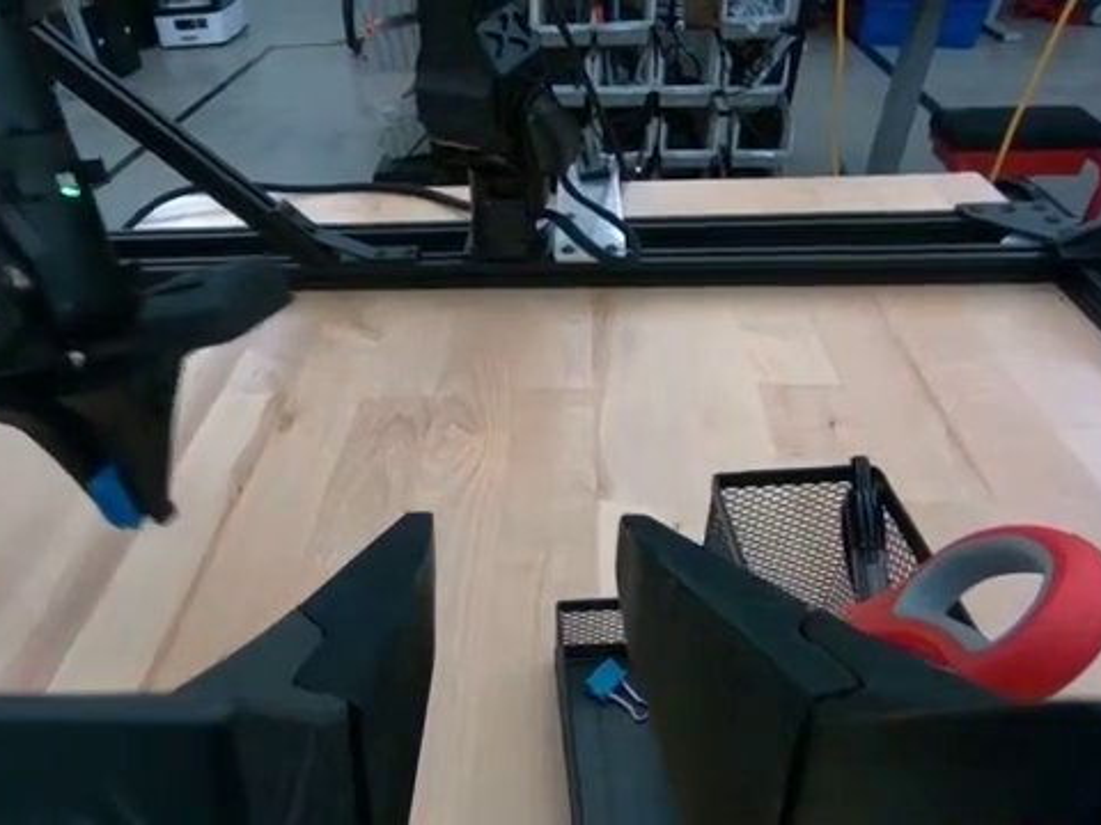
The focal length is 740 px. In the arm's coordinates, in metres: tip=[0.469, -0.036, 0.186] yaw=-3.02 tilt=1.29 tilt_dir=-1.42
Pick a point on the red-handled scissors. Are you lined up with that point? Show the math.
Red-handled scissors: at (1026, 663)
Where the gripper would land if it went straight down: below the picture
Error right in the picture ≈ 0.080 m
Error up in the picture ≈ -0.004 m
Picture right, in the arm's axes = (cos(yaw), sin(yaw)) = (cos(-3.02), sin(-3.02)) = (-0.993, -0.121)
Picture up, in the arm's axes = (-sin(yaw), cos(yaw)) = (0.121, -0.993)
Move = error right · picture right + error up · picture up = 0.080 · (-0.993, -0.121) + (-0.004) · (0.121, -0.993) = (-0.080, -0.006) m
Target = tip + move = (0.469, -0.036) + (-0.080, -0.006) = (0.389, -0.042) m
Distance to move = √((-0.080)² + (-0.006)²) = 0.080 m
Lined up (within 0.02 m)? 0.080 ≥ 0.02, so no
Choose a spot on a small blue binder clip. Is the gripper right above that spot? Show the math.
Small blue binder clip: at (608, 688)
Where the gripper would land if it went straight down: below the picture
Error right in the picture ≈ 0.034 m
Error up in the picture ≈ 0.093 m
Picture right, in the arm's axes = (cos(yaw), sin(yaw)) = (cos(-3.02), sin(-3.02)) = (-0.993, -0.121)
Picture up, in the arm's axes = (-sin(yaw), cos(yaw)) = (0.121, -0.993)
Move = error right · picture right + error up · picture up = 0.034 · (-0.993, -0.121) + 0.093 · (0.121, -0.993) = (-0.023, -0.096) m
Target = tip + move = (0.469, -0.036) + (-0.023, -0.096) = (0.446, -0.132) m
Distance to move = √((-0.023)² + (-0.096)²) = 0.099 m
Lined up (within 0.02 m)? 0.099 ≥ 0.02, so no
